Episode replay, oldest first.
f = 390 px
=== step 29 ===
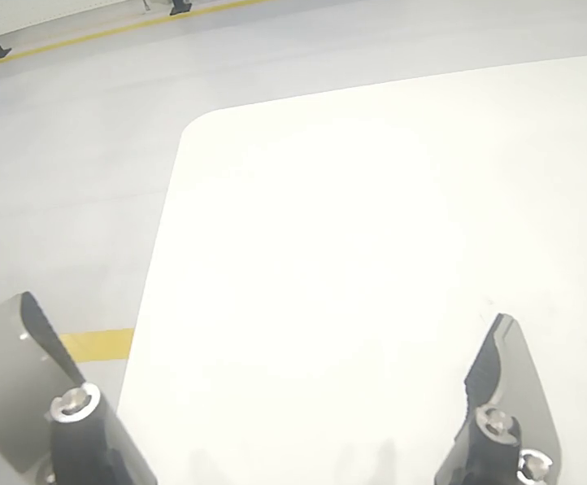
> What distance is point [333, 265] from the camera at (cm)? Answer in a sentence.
The distance between the lens and point [333, 265] is 35.9 centimetres.
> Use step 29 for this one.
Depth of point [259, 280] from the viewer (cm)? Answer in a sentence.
Point [259, 280] lies at roughly 36.2 centimetres from the camera.
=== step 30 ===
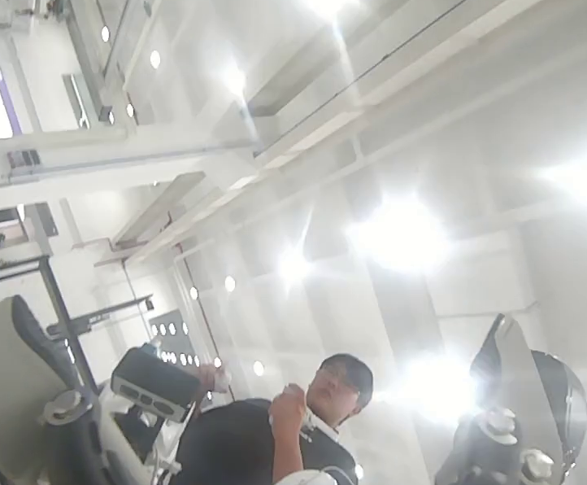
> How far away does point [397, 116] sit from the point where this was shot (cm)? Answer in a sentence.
From the lens, point [397, 116] is about 519.3 centimetres away.
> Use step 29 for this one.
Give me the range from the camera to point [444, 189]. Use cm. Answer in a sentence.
Measured from the camera, point [444, 189] is 40.2 centimetres away.
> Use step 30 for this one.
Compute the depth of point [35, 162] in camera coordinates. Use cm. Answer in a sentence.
By my estimate, point [35, 162] is 599.5 centimetres from the camera.
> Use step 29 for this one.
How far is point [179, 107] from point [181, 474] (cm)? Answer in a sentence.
Measured point to point, point [179, 107] and point [181, 474] are 200.7 centimetres apart.
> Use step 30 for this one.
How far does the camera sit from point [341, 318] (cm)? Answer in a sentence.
Seen from the camera, point [341, 318] lies at a depth of 553.9 centimetres.
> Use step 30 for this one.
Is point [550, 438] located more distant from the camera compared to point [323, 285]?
no
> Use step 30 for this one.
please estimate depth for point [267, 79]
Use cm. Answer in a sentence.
Measured from the camera, point [267, 79] is 580.8 centimetres away.
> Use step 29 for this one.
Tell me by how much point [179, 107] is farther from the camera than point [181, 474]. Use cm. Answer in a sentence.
Compared with point [181, 474], point [179, 107] is farther from the lens by 176.4 centimetres.
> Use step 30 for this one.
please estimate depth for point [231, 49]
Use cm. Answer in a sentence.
Measured from the camera, point [231, 49] is 581.1 centimetres away.
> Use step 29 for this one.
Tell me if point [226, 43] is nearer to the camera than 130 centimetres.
no
